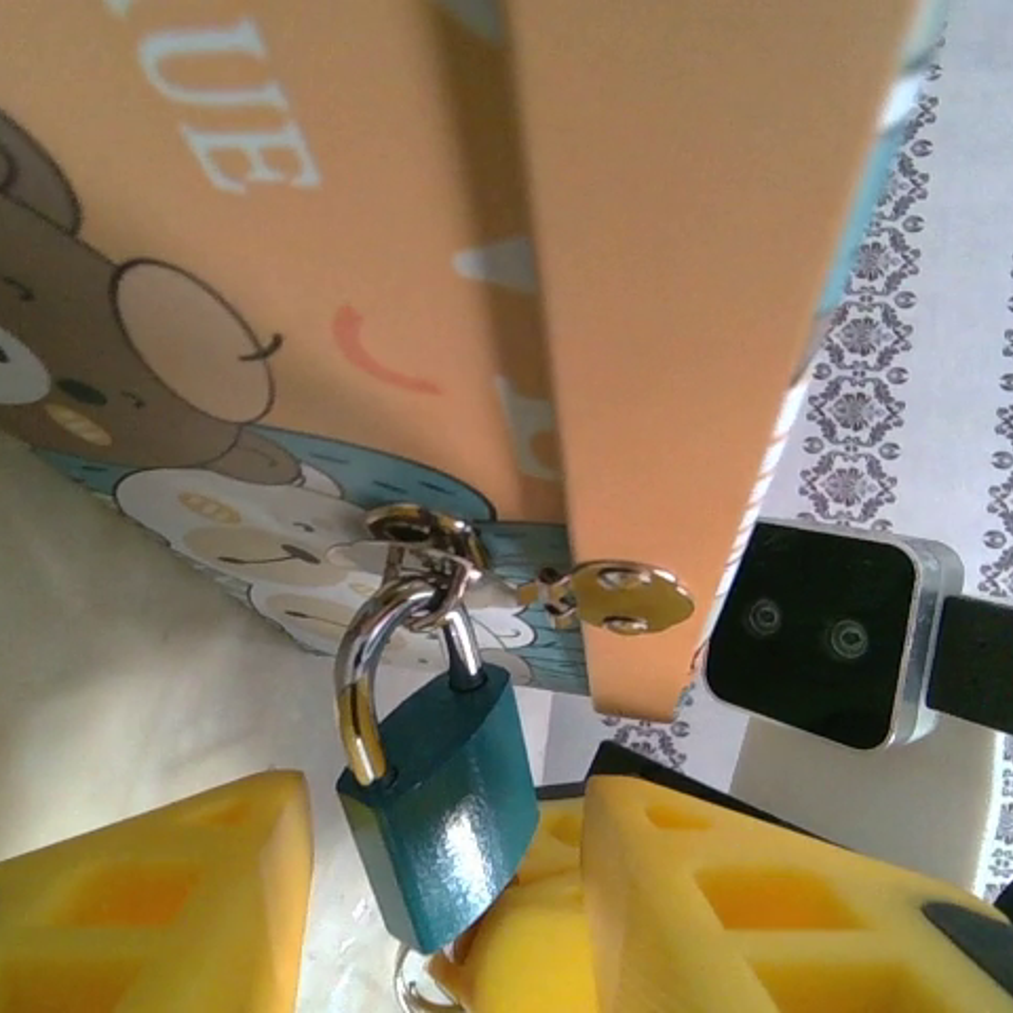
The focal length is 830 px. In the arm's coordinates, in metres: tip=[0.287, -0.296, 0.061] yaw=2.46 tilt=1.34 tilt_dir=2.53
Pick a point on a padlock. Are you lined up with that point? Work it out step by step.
Padlock: pixel (440, 811)
Going straight down, the gripper lands at: (392, 806)
Offset right in the picture ≈ 0.001 m
Offset up in the picture ≈ -0.001 m
Picture right, in the arm's axes = (cos(yaw), sin(yaw)) = (cos(2.46), sin(2.46)) = (-0.777, 0.630)
Picture up, in the arm's axes = (-sin(yaw), cos(yaw)) = (-0.630, -0.777)
Move = offset right × picture right + offset up × picture up = 0.001 × (-0.777, 0.630) + (-0.001) × (-0.630, -0.777) = (0.000, 0.001) m
New position = tip + move = (0.287, -0.296) + (0.000, 0.001) = (0.287, -0.295) m
Distance to move = √(0.000² + 0.001²) = 0.001 m
Lined up (within 0.02 m)? 0.001 < 0.02, so yes
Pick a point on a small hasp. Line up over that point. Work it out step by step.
Small hasp: pixel (423, 539)
Going straight down, the gripper lands at: (392, 806)
Offset right in the picture ≈ 0.004 m
Offset up in the picture ≈ 0.032 m
Picture right, in the arm's axes = (cos(yaw), sin(yaw)) = (cos(2.46), sin(2.46)) = (-0.777, 0.630)
Picture up, in the arm's axes = (-sin(yaw), cos(yaw)) = (-0.630, -0.777)
Move = offset right × picture right + offset up × picture up = 0.004 × (-0.777, 0.630) + 0.032 × (-0.630, -0.777) = (-0.023, -0.022) m
New position = tip + move = (0.287, -0.296) + (-0.023, -0.022) = (0.264, -0.318) m
Distance to move = √((-0.023)² + (-0.022)²) = 0.032 m
Lined up to begin with (within 0.02 m)? 0.032 ≥ 0.02, so no
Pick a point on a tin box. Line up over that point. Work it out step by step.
Tin box: pixel (159, 254)
Going straight down, the gripper lands at: (392, 806)
Offset right in the picture ≈ -0.022 m
Offset up in the picture ≈ 0.062 m
Picture right, in the arm's axes = (cos(yaw), sin(yaw)) = (cos(2.46), sin(2.46)) = (-0.777, 0.630)
Picture up, in the arm's axes = (-sin(yaw), cos(yaw)) = (-0.630, -0.777)
Move = offset right × picture right + offset up × picture up = -0.022 × (-0.777, 0.630) + 0.062 × (-0.630, -0.777) = (-0.022, -0.062) m
New position = tip + move = (0.287, -0.296) + (-0.022, -0.062) = (0.265, -0.358) m
Distance to move = √((-0.022)² + (-0.062)²) = 0.066 m
Lined up to begin with (within 0.02 m)? 0.066 ≥ 0.02, so no
